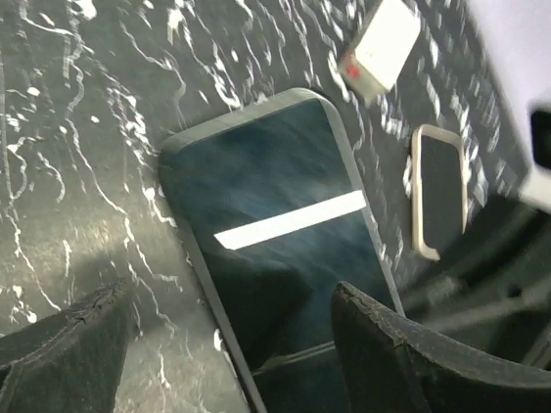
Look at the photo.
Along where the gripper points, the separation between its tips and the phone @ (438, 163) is 31 cm.
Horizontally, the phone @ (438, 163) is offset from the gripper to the right.
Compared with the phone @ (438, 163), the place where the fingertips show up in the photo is lower.
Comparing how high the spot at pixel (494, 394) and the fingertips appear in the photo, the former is lower.
